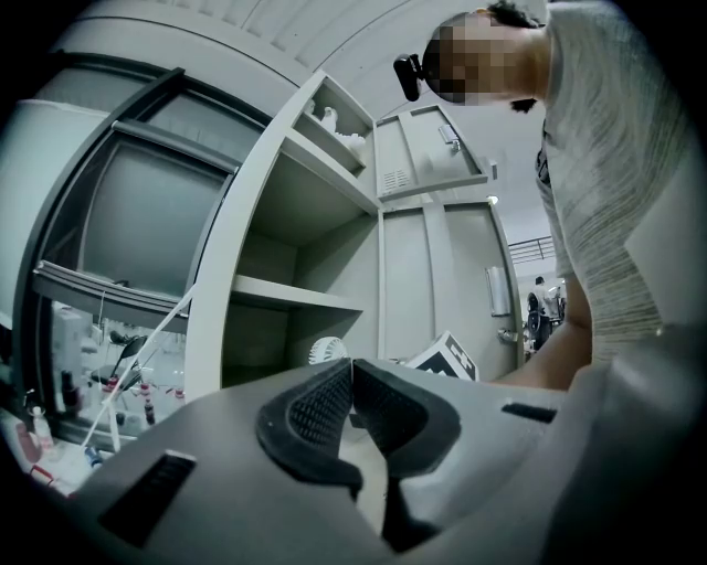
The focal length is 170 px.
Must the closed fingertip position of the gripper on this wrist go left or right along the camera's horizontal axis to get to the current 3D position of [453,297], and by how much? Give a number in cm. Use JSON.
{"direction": "right", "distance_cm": 16.9}

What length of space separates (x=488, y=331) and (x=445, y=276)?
0.414 feet

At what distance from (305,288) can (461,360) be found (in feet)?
1.613

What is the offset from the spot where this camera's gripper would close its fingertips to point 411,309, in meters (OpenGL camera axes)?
(0.101, -0.001, -0.187)

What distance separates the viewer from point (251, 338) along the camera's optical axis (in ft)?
1.574

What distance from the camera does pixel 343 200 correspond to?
0.364m

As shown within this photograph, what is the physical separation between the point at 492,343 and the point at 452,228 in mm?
232

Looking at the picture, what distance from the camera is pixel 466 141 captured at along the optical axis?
1.015 ft

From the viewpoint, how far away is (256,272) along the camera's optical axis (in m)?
0.528

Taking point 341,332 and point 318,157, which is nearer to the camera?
point 318,157

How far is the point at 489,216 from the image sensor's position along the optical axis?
0.278 metres

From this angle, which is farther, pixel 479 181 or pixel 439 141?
pixel 439 141

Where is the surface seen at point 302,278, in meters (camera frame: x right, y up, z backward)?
(-0.181, 0.006, -0.580)

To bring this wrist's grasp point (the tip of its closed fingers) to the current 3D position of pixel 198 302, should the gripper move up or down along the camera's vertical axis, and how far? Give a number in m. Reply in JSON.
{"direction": "up", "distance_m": 0.034}

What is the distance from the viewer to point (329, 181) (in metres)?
0.292

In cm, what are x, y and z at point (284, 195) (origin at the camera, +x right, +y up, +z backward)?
(-16.1, 19.9, -35.1)

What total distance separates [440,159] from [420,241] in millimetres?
250

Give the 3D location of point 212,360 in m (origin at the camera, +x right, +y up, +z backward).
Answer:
(-0.120, -0.069, -0.110)

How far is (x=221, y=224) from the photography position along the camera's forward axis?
0.131 m

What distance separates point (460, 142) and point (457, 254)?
33.1cm

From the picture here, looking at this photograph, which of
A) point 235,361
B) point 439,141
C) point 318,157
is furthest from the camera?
point 235,361

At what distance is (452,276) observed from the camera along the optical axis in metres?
0.277

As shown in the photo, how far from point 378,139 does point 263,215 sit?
467mm

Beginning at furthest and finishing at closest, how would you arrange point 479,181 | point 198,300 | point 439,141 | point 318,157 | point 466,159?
1. point 439,141
2. point 466,159
3. point 479,181
4. point 318,157
5. point 198,300

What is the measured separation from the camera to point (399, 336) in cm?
29.4

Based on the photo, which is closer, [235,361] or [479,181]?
[479,181]

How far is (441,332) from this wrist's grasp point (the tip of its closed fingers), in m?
0.212
